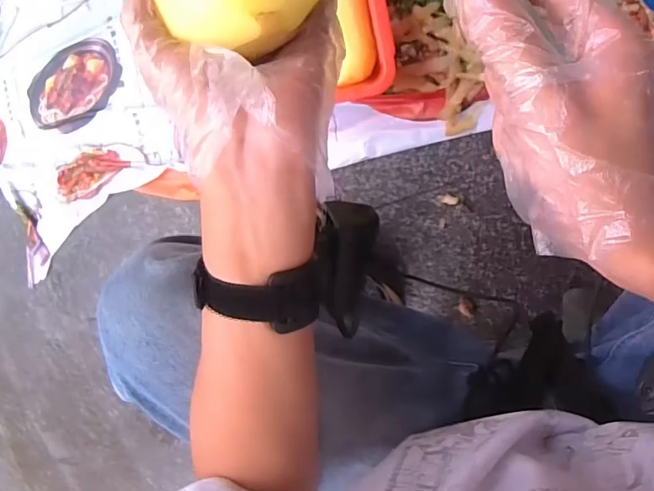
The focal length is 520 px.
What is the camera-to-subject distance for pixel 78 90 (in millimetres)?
857

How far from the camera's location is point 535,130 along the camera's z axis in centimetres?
17.2

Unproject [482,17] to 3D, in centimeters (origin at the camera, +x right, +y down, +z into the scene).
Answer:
(5.6, -8.7, 17.7)

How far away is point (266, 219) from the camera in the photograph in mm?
252

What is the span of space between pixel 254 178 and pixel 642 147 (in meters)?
0.17

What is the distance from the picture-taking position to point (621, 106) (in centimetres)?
16.5

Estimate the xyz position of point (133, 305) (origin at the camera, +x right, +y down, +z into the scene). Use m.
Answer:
(-0.133, 0.040, 0.335)

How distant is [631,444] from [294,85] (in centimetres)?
32.3

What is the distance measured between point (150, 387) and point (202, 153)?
185 mm

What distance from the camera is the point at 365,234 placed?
1.013 ft

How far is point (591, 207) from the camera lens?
0.17m

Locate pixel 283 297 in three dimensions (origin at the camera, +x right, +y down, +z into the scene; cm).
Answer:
(-2.3, 2.7, 27.0)

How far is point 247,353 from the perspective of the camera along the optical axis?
278mm

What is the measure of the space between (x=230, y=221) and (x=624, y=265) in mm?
184

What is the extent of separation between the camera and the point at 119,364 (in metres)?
0.34

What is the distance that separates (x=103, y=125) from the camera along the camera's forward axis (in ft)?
2.76
